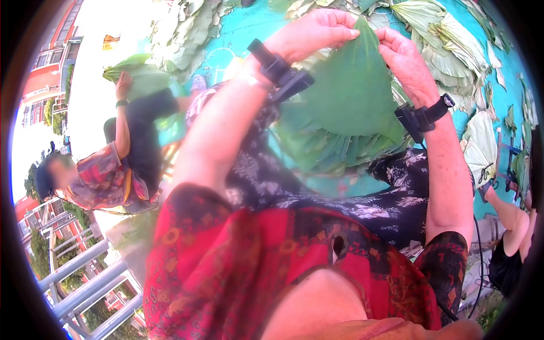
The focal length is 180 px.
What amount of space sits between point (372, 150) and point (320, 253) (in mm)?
511

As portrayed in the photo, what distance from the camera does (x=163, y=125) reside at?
0.93 meters

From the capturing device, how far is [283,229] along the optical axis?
22.4 centimetres

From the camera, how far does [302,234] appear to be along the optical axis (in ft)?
0.71

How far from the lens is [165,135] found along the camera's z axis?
976 mm

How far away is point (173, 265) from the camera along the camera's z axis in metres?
0.13

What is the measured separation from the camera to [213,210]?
201 mm

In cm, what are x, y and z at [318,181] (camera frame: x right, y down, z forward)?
(16.8, 5.3, 72.8)

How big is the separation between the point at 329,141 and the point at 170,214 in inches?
22.61

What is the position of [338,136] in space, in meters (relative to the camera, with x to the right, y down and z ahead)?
(0.217, -0.120, 0.603)

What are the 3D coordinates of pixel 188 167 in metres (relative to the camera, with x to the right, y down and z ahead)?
(-0.135, -0.003, 0.237)

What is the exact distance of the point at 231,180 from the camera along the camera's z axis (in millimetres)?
353

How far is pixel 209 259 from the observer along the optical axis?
0.13 m

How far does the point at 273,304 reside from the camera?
0.13m

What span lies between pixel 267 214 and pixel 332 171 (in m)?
0.48
